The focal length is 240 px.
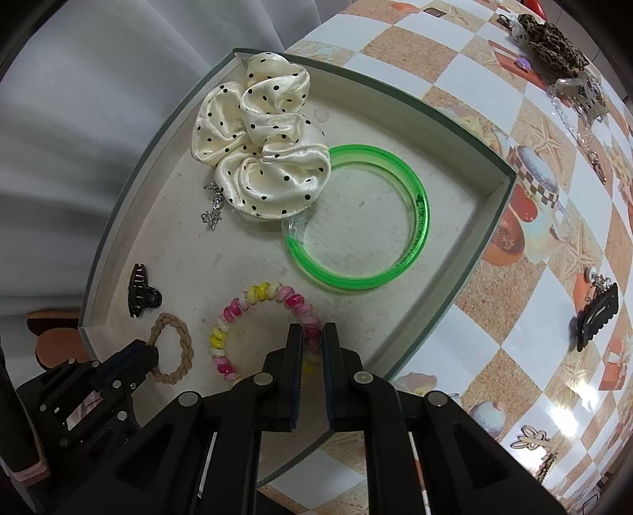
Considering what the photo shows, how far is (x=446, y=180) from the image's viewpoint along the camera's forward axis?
118mm

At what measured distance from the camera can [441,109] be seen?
12.1 cm

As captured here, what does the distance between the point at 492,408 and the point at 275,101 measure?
21.8cm

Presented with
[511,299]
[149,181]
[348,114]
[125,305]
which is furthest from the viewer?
[125,305]

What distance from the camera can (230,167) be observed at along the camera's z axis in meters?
0.121

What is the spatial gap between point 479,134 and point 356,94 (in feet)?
0.286

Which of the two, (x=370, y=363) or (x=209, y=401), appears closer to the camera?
(x=209, y=401)

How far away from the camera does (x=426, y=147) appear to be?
0.116 metres

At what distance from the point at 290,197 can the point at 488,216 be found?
99 mm

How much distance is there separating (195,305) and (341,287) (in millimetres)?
99

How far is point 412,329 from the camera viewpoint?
10.6cm

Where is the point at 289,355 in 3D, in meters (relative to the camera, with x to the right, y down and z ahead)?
(-0.008, 0.034, 0.092)

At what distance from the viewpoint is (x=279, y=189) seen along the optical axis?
0.110 m

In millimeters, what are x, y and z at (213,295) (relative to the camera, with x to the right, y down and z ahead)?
(-62, 16, 147)

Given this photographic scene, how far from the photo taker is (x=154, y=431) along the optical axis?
0.047 m

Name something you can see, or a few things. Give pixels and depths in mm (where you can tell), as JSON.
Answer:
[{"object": "shallow white tray", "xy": [454, 221], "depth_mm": 118}, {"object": "tan braided hair tie", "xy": [183, 337]}, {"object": "cream polka-dot scrunchie", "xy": [260, 146], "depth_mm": 109}, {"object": "checkered tablecloth", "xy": [494, 337], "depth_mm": 111}, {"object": "leopard scrunchie", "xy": [554, 38]}, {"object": "black clip", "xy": [597, 312]}]

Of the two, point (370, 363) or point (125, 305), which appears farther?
point (125, 305)

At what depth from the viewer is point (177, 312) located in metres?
0.155
